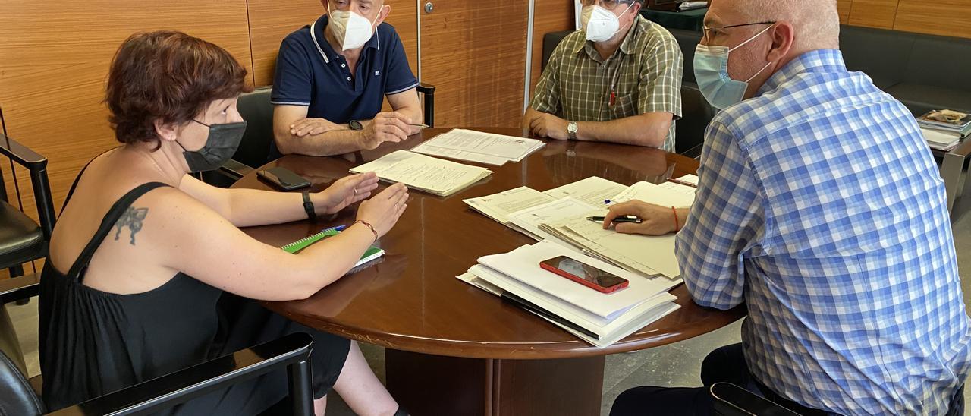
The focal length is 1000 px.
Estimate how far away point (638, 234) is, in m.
1.696
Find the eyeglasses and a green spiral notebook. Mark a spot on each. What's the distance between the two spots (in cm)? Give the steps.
Eyeglasses: at (717, 28), depth ≈ 161.6 cm
Green spiral notebook: at (331, 233), depth ≈ 166.6 cm
Difference across the image ≈ 71.5 cm
Depth difference = 166.6 - 161.6 = 5.0 cm
Total distance = sqrt(difference across the image^2 + depth difference^2) = sqrt(71.5^2 + 5.0^2) = 71.7 cm
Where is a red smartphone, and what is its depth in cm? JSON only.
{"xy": [585, 274], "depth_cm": 150.5}
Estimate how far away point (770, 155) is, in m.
1.374
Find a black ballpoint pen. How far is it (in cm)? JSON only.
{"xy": [617, 220], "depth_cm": 172.2}
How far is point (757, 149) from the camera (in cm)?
137.8
